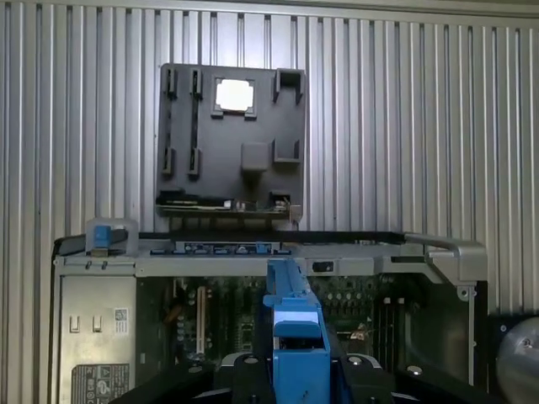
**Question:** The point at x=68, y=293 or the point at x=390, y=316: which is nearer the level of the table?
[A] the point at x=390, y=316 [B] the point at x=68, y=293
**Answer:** [A]

